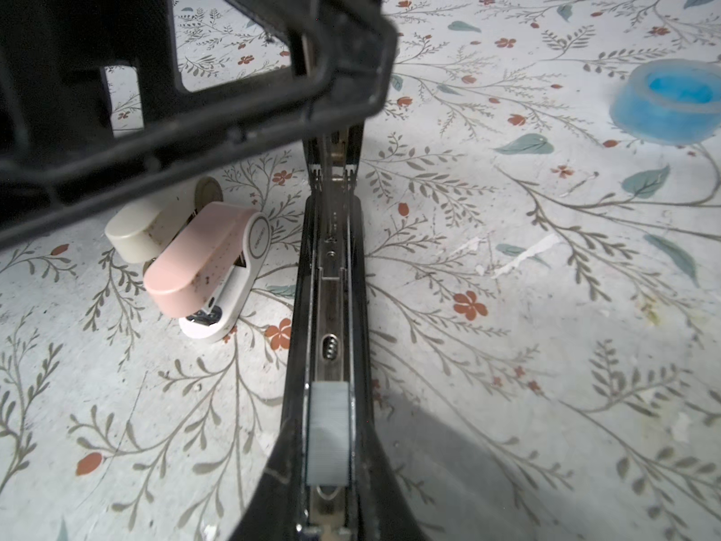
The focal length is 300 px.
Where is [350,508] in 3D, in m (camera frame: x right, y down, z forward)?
(-0.002, 0.045, 0.062)

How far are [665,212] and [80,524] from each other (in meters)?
0.289

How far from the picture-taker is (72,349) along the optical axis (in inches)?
5.58

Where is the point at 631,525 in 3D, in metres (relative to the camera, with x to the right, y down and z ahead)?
(0.084, 0.075, 0.107)

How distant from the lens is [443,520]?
0.353 ft

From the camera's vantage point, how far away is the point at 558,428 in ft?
0.396

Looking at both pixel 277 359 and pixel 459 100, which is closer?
pixel 277 359

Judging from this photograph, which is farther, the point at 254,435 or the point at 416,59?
the point at 416,59

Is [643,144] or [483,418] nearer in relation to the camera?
[483,418]

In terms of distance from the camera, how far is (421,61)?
0.260 metres

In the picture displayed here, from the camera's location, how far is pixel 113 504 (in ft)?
0.360

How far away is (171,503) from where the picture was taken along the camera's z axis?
0.110 metres

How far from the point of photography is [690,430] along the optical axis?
12.0 centimetres

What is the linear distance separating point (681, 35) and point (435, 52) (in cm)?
17.4

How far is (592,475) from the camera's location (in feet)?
0.372

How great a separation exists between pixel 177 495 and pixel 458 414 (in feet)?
0.366

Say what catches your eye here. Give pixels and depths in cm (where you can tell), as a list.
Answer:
- desk (521, 327): 14.0 cm
- black stapler (330, 290)
- pink mini stapler (212, 272): 12.5 cm

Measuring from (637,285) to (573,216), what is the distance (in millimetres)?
40
